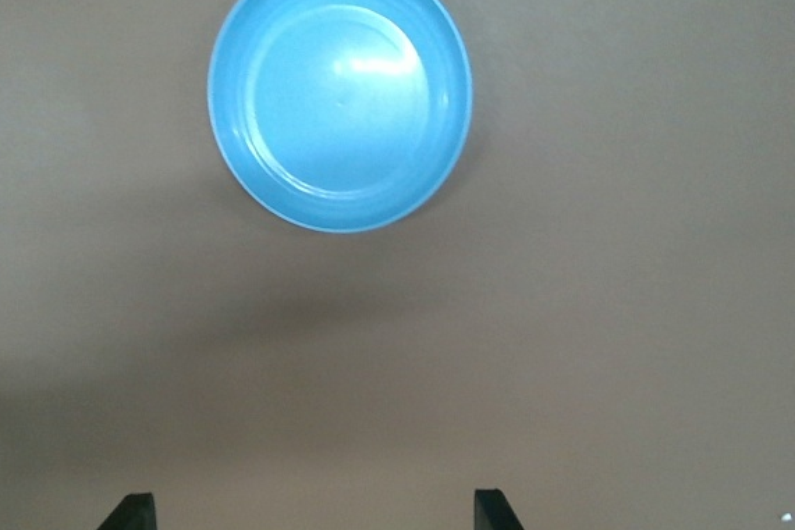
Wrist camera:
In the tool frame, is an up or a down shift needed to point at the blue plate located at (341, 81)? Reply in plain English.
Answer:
In the end effector's frame, pointing straight at the blue plate located at (341, 81) requires the gripper to move up.
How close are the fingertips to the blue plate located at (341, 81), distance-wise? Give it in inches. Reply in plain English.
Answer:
The blue plate located at (341, 81) lies roughly 13.4 inches from the fingertips.
